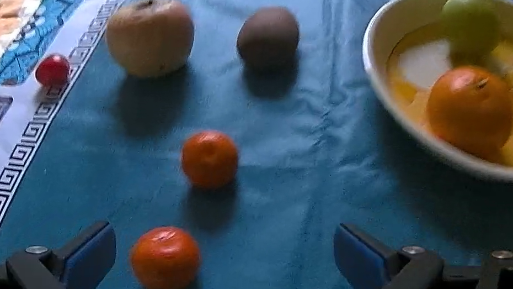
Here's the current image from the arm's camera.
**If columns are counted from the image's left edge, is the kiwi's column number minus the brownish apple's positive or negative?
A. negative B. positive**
B

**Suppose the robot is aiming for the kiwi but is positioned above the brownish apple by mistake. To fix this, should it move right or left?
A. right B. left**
A

